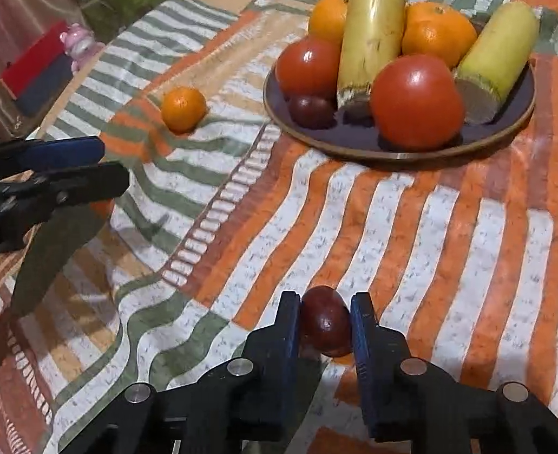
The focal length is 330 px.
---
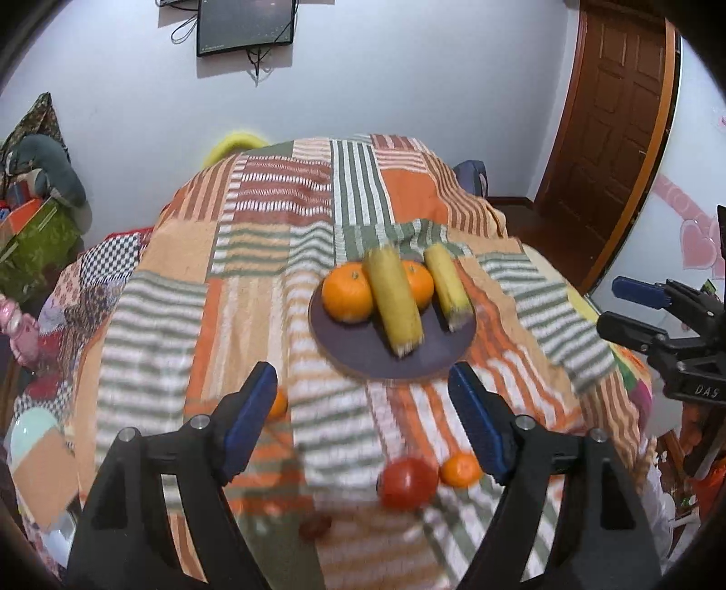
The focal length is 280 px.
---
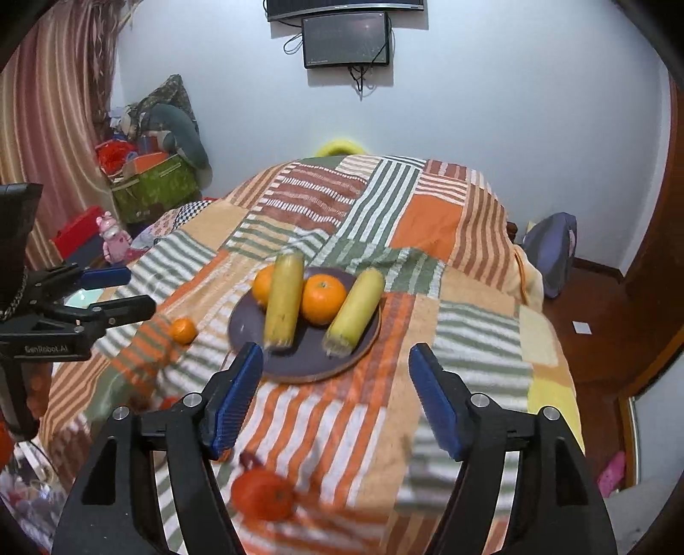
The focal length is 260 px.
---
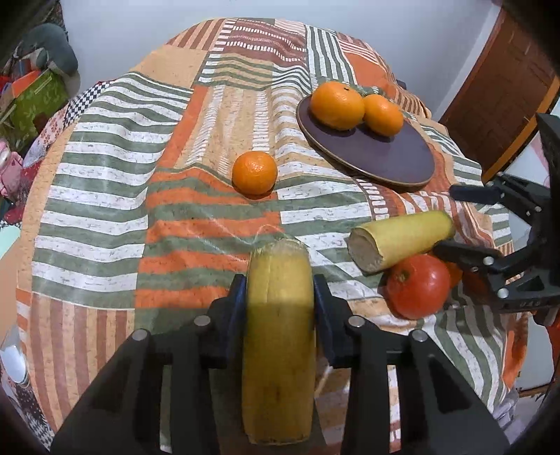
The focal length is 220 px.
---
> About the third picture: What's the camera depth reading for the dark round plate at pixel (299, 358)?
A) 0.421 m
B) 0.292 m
B
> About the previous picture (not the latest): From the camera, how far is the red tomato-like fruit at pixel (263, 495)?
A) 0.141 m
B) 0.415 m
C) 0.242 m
A
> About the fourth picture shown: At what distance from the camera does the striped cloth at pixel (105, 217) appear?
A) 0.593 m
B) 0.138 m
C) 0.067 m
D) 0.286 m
B
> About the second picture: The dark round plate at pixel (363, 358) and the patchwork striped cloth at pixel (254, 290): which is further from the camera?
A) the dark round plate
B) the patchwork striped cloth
B
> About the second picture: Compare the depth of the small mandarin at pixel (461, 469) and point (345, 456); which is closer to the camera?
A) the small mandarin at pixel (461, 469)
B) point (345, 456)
A
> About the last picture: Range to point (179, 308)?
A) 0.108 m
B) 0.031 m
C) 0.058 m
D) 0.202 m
A
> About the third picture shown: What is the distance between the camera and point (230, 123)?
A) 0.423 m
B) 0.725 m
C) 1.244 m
C
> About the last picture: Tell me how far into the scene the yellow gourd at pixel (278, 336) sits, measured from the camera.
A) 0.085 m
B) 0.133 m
A
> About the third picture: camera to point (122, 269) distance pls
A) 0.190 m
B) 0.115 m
A
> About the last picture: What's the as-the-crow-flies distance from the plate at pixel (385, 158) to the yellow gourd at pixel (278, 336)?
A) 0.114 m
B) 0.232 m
B
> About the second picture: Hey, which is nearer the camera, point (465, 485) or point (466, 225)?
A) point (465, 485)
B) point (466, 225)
A
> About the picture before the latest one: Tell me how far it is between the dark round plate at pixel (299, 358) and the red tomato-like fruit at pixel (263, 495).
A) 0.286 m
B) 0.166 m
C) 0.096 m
B
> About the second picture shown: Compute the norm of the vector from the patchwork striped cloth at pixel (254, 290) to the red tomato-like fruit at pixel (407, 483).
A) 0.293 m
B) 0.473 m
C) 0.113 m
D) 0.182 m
A
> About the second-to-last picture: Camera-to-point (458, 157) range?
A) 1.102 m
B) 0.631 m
A
